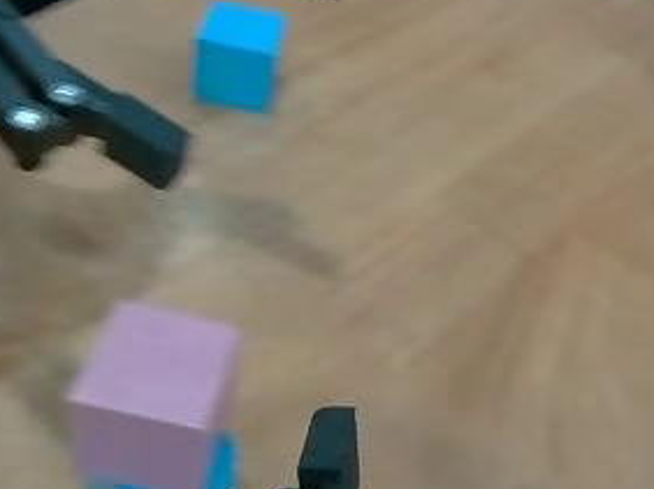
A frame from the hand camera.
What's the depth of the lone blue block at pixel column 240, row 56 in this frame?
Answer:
~366 mm
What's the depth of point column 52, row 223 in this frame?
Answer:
~327 mm
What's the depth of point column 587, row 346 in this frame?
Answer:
~317 mm
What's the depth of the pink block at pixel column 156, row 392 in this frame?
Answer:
~212 mm
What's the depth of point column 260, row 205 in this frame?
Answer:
~347 mm
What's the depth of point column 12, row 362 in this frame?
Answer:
~287 mm
